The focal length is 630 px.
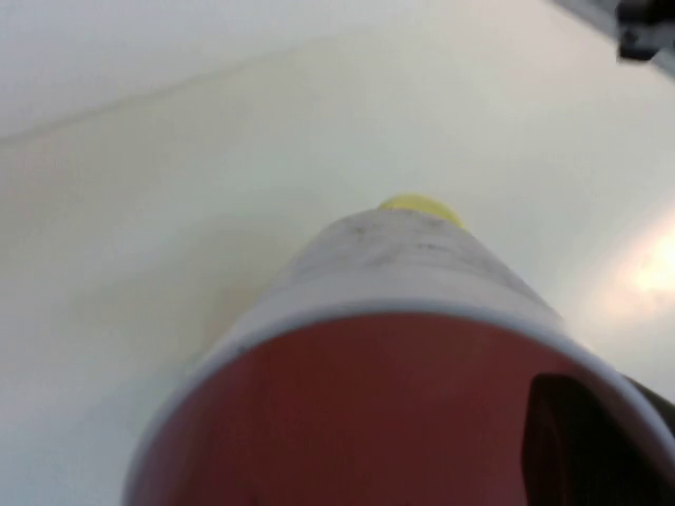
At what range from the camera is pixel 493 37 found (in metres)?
0.945

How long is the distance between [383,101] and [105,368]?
463mm

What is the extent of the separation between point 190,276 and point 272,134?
212mm

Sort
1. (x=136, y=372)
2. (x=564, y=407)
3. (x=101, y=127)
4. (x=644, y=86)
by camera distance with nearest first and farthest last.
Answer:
(x=564, y=407)
(x=136, y=372)
(x=101, y=127)
(x=644, y=86)

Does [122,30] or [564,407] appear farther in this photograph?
[122,30]

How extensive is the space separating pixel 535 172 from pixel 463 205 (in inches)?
5.21

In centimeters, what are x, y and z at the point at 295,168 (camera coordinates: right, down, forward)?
(-3.7, -9.3, 62.8)

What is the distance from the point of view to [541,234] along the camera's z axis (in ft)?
2.170

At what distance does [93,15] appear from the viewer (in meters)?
0.508

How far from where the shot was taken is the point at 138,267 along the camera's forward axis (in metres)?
0.497

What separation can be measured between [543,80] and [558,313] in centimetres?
44.2

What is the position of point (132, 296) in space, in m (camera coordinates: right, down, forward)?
(-0.150, 0.026, 0.478)

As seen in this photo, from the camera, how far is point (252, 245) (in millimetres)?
545

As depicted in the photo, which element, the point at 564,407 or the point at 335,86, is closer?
the point at 564,407

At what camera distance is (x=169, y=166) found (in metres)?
0.581

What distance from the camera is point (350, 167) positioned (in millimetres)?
653

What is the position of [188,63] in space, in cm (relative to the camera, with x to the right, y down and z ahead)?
(-14.0, -19.2, 62.0)

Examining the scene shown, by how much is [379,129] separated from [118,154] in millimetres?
285

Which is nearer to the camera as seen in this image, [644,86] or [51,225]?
[51,225]

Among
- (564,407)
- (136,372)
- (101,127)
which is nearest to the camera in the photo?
(564,407)

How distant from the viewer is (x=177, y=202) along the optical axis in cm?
55.4

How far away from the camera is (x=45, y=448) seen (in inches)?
15.37

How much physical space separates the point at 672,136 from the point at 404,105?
40.8 centimetres
